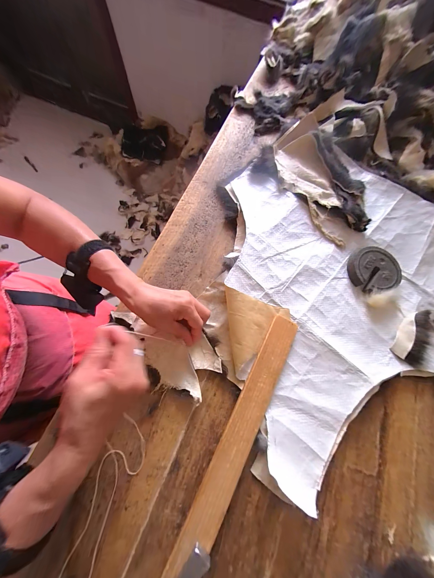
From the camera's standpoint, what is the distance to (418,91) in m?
0.44

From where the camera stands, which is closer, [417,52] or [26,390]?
[26,390]

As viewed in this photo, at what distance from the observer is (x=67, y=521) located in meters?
0.27

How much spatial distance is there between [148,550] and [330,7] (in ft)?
3.88

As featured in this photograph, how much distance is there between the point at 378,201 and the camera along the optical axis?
0.44 meters

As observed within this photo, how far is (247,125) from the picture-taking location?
508mm

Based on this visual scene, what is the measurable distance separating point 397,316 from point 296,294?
0.20 meters

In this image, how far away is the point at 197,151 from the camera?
1186mm

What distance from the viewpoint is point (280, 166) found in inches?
17.69

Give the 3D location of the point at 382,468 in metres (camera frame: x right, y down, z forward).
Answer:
(0.261, 0.284, 0.310)

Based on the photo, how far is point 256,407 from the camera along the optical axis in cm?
30.9

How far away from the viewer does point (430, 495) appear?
30.4 cm

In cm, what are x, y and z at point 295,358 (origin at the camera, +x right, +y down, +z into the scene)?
(13.7, 12.1, 34.3)

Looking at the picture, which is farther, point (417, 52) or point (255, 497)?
point (417, 52)

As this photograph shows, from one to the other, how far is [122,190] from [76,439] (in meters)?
1.57

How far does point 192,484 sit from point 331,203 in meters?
0.56

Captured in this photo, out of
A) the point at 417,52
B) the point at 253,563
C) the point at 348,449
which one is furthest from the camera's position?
the point at 417,52

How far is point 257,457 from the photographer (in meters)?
0.30

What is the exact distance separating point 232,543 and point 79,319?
20.25 inches

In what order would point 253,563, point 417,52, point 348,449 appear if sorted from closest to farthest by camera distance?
1. point 253,563
2. point 348,449
3. point 417,52

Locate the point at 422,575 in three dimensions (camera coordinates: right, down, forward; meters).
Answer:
(0.261, 0.363, 0.249)

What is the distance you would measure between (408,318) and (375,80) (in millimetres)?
572

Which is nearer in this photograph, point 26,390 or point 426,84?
point 26,390
